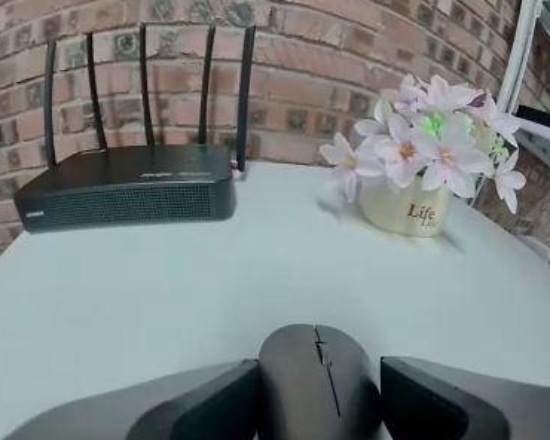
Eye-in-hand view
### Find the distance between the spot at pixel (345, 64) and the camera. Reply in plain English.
That's 39.9 cm.

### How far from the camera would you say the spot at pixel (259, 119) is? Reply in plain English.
The spot at pixel (259, 119) sits about 43.7 cm away.

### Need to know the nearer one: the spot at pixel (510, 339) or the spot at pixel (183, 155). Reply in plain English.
The spot at pixel (510, 339) is nearer the lens.

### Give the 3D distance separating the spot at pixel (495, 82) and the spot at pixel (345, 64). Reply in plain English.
It comes to 49.5 cm.

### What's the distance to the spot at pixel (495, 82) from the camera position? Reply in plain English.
That's 41.8 cm.

